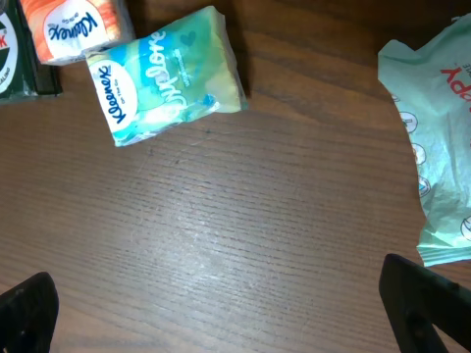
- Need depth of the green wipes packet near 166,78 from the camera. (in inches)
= 6.1
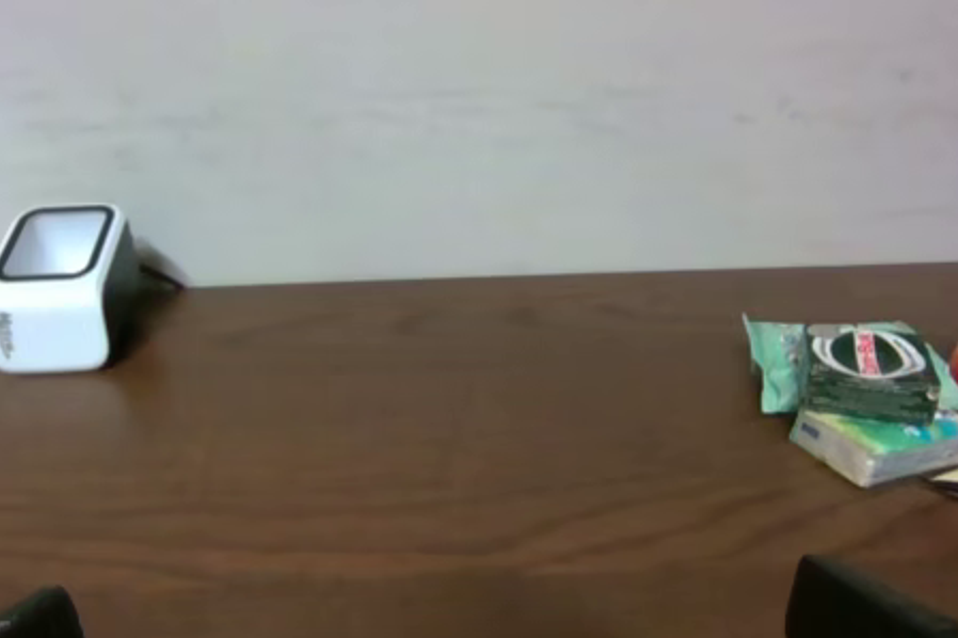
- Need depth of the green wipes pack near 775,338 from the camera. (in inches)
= 17.6
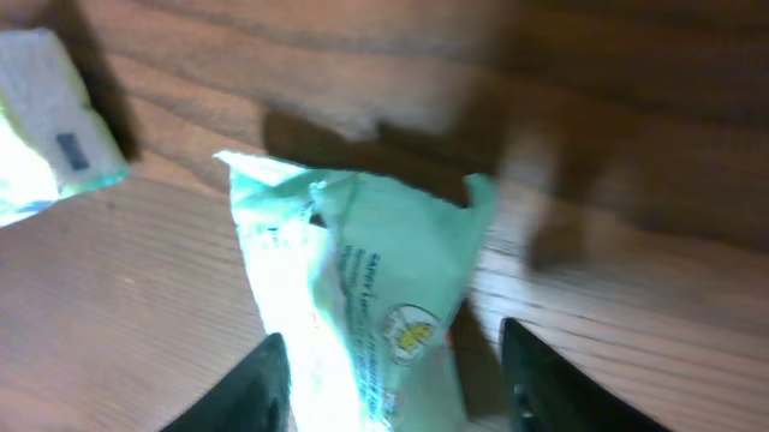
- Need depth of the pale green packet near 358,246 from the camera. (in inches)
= 3.8
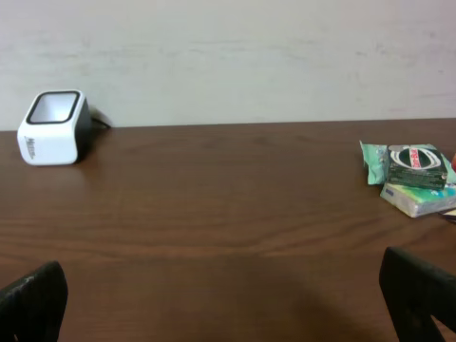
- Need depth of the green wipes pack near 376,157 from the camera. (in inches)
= 17.2
